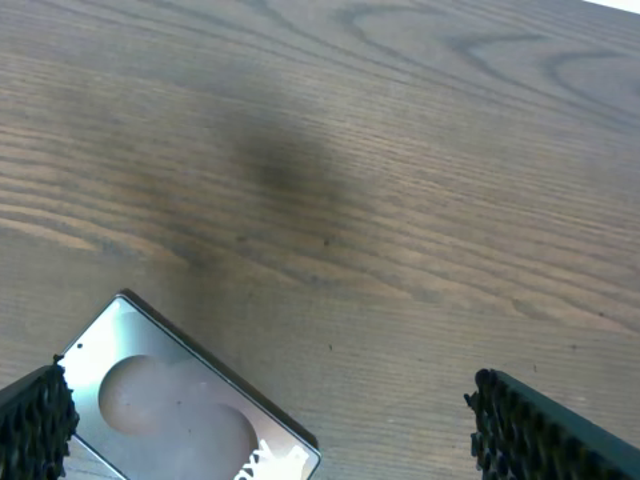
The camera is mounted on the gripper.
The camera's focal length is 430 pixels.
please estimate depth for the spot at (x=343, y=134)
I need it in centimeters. Approx. 35.4 cm
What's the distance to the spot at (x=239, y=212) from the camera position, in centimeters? Approx. 31.0 cm
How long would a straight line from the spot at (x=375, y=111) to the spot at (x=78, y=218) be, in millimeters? Approx. 246 mm
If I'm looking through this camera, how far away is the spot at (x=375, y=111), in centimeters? Approx. 36.9 cm
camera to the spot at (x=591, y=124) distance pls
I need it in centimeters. Approx. 42.1 cm
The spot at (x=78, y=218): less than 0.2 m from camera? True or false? False
